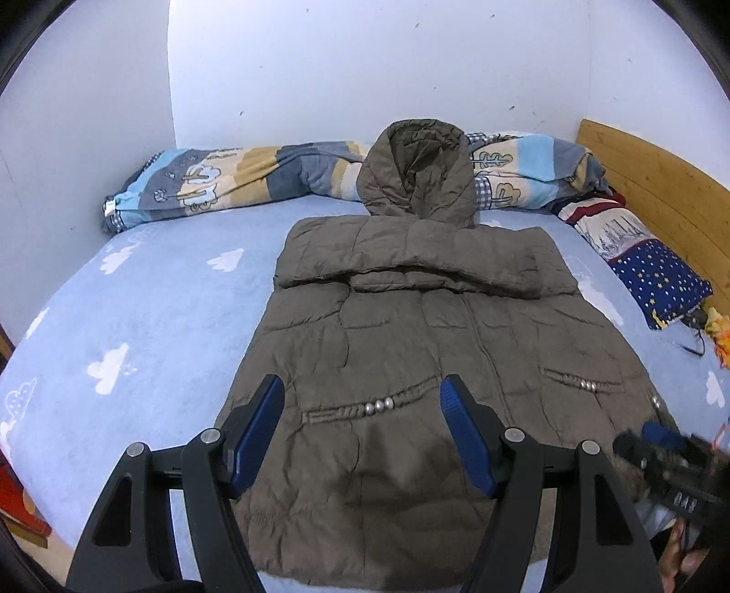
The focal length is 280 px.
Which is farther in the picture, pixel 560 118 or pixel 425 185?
pixel 560 118

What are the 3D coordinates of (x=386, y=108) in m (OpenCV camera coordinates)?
(0.094, -0.794, 0.926)

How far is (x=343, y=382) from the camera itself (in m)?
0.265

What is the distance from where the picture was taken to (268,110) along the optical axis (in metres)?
0.908

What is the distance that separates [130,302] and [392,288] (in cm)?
47.2

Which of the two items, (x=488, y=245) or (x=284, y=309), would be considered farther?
(x=488, y=245)

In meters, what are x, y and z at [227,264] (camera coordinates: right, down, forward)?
(-0.250, -0.077, 0.475)

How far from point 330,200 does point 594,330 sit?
26.68 inches

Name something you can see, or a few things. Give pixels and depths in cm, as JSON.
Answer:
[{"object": "olive-brown quilted hooded jacket", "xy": [411, 329], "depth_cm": 31.3}, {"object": "light blue bed sheet", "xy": [160, 310], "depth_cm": 37.8}, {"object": "rolled patterned blanket", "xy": [237, 183], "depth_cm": 65.5}]

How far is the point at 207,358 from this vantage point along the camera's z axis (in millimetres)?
312

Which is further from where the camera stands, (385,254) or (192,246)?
(192,246)

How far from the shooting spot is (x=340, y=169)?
668 mm

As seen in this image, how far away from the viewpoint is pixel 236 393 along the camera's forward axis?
24.7 centimetres

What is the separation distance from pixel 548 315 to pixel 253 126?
1.224 m

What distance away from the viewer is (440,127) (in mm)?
549

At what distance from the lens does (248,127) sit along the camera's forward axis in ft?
3.119

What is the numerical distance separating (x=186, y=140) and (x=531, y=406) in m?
1.495

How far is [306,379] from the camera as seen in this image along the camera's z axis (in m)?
0.266
